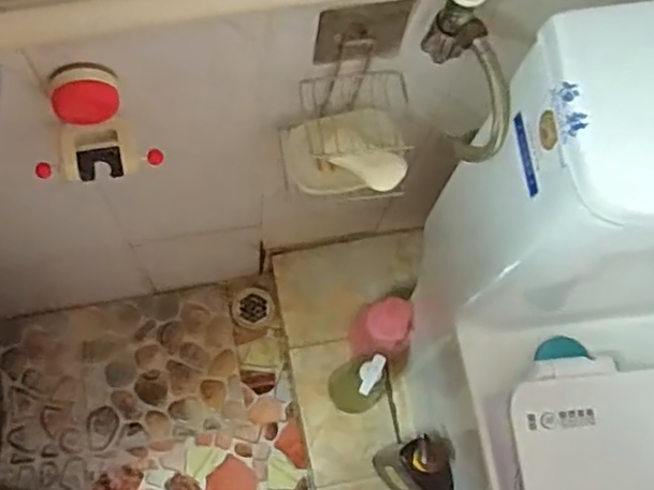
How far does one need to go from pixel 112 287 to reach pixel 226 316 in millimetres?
236

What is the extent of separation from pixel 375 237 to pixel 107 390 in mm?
570

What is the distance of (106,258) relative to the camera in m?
1.131

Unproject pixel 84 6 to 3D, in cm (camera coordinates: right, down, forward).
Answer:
(-17.2, -16.8, 50.5)

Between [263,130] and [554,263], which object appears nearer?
[554,263]

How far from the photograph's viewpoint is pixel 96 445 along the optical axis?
1.266 metres

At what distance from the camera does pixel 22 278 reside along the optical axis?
1.032 meters

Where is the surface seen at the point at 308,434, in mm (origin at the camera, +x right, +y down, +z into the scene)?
(-31, 321, 1183)

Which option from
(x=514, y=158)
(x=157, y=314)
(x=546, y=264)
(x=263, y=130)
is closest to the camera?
(x=514, y=158)

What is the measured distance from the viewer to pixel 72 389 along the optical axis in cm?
127.8

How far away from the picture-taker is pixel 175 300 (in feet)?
4.441

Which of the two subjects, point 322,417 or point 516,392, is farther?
point 322,417

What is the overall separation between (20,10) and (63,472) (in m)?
0.992

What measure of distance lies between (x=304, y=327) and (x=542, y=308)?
1.682ft

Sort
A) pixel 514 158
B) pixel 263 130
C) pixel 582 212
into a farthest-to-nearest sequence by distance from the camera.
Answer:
pixel 263 130, pixel 514 158, pixel 582 212

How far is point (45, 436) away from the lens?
4.056 feet

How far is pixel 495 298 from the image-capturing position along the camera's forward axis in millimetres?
799

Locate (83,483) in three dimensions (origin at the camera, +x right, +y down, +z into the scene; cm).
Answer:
(-44.9, 44.0, 125.1)

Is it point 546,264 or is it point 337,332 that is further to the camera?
point 337,332

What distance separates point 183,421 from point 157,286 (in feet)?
0.869

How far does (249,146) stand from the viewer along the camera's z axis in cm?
84.8

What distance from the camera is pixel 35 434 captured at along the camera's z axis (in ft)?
4.033

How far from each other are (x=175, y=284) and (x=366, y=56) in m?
0.804
